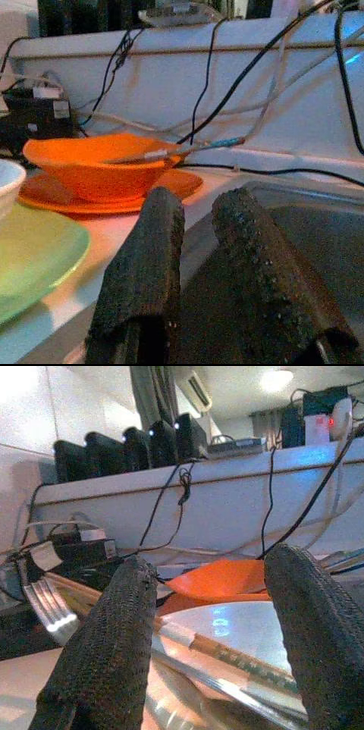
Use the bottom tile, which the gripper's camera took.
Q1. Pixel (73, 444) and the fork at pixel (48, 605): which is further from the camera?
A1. pixel (73, 444)

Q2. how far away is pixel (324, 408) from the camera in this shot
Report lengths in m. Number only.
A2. 0.576

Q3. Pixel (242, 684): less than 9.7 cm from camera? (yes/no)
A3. No

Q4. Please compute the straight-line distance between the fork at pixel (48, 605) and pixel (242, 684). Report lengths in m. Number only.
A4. 0.134

